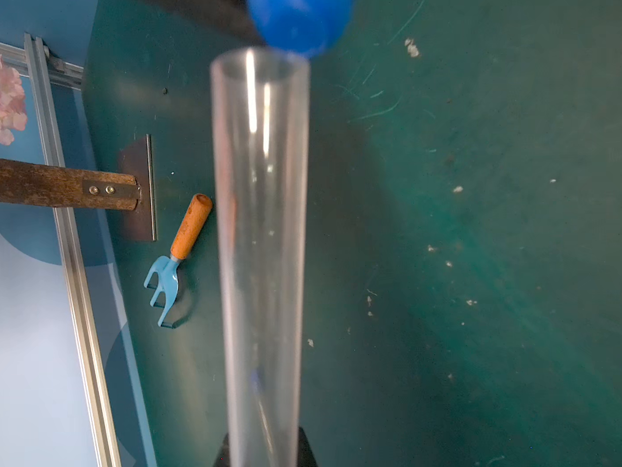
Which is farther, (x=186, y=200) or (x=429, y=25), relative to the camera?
(x=186, y=200)

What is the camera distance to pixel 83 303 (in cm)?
42.4

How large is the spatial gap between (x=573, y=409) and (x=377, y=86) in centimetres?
18.2

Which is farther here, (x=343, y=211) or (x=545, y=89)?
(x=343, y=211)

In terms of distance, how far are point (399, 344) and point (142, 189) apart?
388 millimetres

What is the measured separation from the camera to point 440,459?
7.04 inches

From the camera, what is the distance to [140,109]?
1.349ft

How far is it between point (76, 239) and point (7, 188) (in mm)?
180

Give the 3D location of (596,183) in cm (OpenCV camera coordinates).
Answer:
(11.3, -1.8, 14.6)

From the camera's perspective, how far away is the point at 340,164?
21.8 cm

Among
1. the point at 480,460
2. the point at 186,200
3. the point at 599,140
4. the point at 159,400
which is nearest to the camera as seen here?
the point at 599,140

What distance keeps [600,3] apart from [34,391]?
25.45 inches

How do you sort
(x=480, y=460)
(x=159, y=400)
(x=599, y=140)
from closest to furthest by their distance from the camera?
1. (x=599, y=140)
2. (x=480, y=460)
3. (x=159, y=400)

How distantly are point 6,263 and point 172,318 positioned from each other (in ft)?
0.978

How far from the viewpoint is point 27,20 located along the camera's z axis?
1.539 ft

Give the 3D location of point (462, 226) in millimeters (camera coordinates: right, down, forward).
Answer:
(77, -2, 173)

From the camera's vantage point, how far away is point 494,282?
0.165 metres

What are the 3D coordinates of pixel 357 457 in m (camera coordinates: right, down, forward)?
(0.033, 0.152, 0.211)

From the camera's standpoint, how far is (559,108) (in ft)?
0.501

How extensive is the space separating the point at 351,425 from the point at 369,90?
21.4 cm

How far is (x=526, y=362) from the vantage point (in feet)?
0.515

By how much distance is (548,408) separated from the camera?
0.498 feet

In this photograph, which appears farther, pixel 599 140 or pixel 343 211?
pixel 343 211
